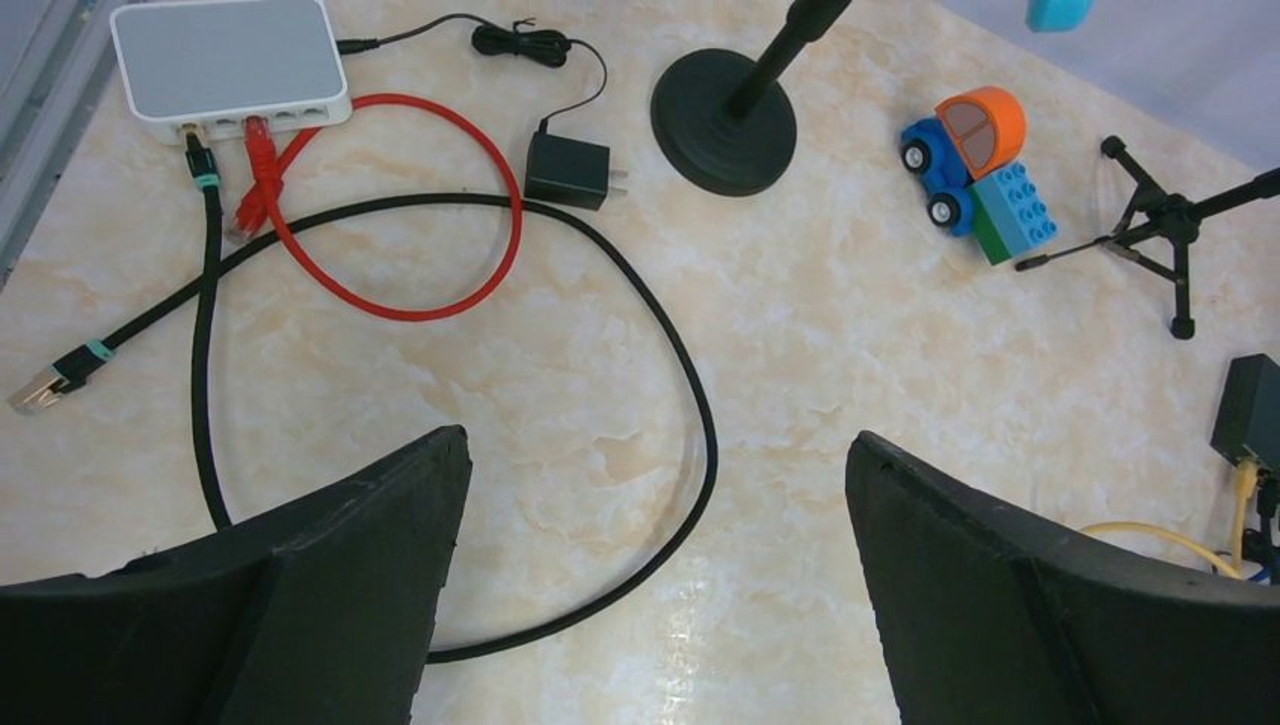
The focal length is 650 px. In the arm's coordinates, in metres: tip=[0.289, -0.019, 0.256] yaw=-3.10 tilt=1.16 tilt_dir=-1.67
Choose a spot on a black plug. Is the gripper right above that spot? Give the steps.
Black plug: at (566, 172)
Going straight down, the gripper lands at: (511, 503)
Offset right in the image ≈ 0.016 m
Offset up in the image ≈ 0.195 m
Image right, in the arm's axes = (cos(yaw), sin(yaw)) = (cos(-3.10), sin(-3.10)) = (-0.999, -0.042)
Image up, in the arm's axes = (-sin(yaw), cos(yaw)) = (0.042, -0.999)
Move = offset right × image right + offset up × image up = 0.016 × (-0.999, -0.042) + 0.195 × (0.042, -0.999) = (-0.008, -0.195) m
Target = tip + move = (0.289, -0.019) + (-0.008, -0.195) = (0.281, -0.214) m
Distance to move = √((-0.008)² + (-0.195)²) = 0.195 m
Lined up (within 0.02 m)? 0.195 ≥ 0.02, so no
